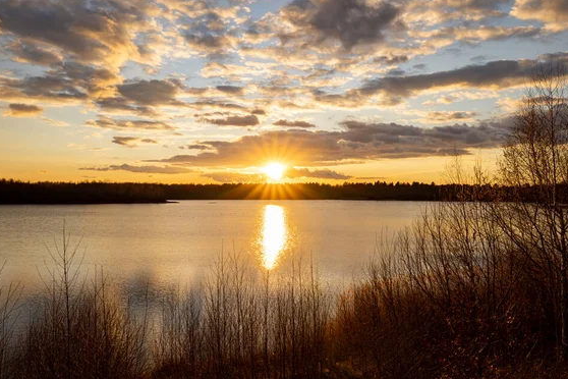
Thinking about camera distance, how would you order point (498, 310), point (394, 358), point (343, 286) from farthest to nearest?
point (343, 286), point (498, 310), point (394, 358)

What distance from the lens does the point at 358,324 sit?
646 inches

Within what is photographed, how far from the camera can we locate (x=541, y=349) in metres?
14.7

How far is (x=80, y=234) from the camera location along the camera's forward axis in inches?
1999

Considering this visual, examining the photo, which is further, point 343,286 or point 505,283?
point 343,286

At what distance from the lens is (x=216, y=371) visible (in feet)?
40.6

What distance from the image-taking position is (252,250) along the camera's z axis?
4148 centimetres

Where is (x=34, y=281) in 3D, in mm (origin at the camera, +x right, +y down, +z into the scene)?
(-14677, 5421, 24909)

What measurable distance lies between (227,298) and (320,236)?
33237 mm

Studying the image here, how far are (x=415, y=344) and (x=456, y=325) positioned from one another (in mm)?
1978

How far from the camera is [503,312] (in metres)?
15.2

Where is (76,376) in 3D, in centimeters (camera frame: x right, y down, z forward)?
(-538, 486, 1101)

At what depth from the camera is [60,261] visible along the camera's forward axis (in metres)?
32.2

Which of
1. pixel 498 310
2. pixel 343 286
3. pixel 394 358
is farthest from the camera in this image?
pixel 343 286

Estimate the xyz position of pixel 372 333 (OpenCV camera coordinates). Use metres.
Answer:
(2.95, 4.83, 14.21)

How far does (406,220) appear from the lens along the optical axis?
6582cm

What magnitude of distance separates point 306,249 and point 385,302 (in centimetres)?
2566

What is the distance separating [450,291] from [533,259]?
15.8 ft

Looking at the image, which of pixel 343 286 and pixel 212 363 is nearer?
pixel 212 363

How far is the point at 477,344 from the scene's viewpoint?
12674 millimetres

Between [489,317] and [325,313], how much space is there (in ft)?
18.0

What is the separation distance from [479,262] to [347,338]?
14238mm

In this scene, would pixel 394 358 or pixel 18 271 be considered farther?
pixel 18 271
